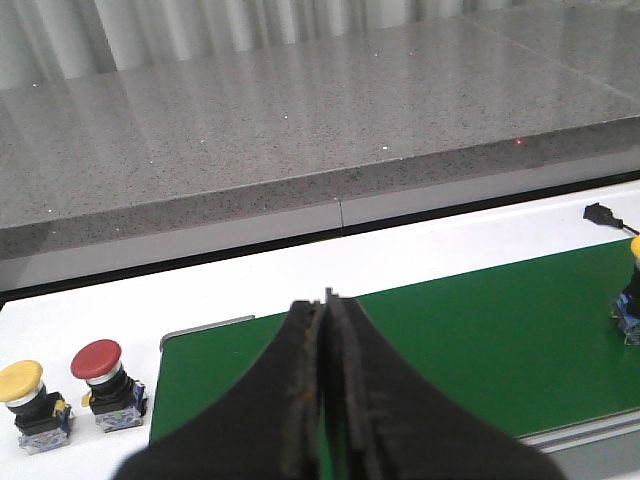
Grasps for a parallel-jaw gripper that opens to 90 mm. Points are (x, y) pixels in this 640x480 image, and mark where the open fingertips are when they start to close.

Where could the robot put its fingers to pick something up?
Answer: [[70, 402], [142, 358]]

